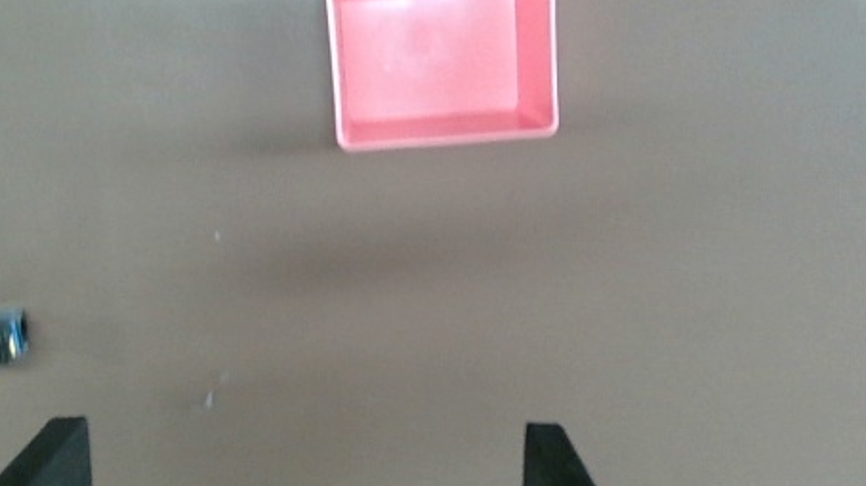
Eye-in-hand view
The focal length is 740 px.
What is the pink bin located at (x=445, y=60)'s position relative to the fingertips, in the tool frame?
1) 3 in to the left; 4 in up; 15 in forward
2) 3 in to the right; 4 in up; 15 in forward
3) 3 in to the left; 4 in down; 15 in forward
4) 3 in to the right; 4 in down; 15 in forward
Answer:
2
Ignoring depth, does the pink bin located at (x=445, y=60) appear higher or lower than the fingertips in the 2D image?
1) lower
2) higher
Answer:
2
